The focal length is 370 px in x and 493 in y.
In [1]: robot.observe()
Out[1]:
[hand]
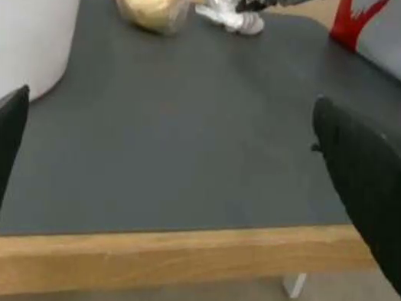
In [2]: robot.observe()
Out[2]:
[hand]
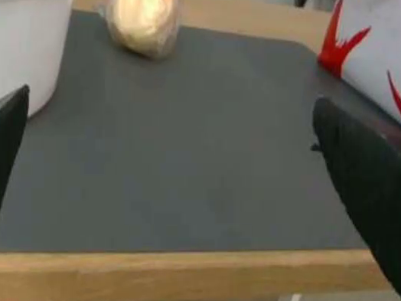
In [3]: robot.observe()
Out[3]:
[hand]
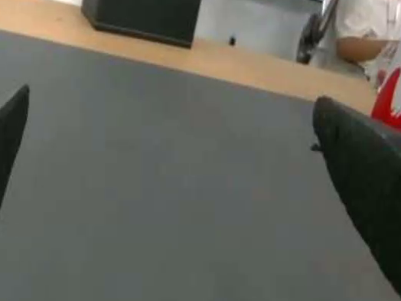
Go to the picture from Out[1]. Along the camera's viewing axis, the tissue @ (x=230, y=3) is 50.8 centimeters out.
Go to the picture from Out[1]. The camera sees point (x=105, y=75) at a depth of 34.4 centimeters.
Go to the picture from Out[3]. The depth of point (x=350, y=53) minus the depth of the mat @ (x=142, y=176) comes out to 189.5 centimeters.
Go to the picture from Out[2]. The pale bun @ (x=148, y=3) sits 44.0 centimeters from the camera.
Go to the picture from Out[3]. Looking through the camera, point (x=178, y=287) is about 23.8 centimeters away.
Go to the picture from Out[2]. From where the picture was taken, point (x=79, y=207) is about 25.0 centimeters away.
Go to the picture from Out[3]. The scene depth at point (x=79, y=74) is 44.0 centimeters.
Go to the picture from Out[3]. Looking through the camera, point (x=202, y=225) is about 29.5 centimeters away.
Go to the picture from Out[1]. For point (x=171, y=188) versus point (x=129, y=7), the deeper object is point (x=129, y=7).
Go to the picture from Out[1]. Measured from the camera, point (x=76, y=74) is 33.0 centimeters away.
